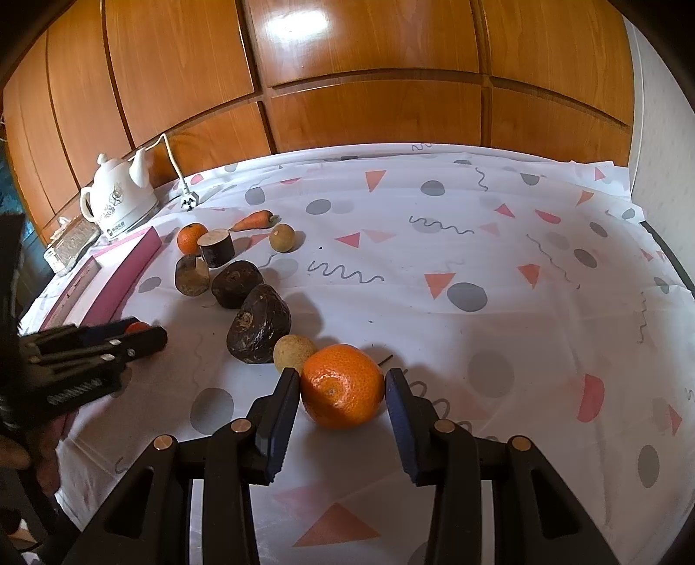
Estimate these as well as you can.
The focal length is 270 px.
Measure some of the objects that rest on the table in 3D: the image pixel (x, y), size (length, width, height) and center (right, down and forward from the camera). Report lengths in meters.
1. cut eggplant piece: [263, 317], [0.043, 0.035, 0.029], [-0.053, 0.030, 0.155] m

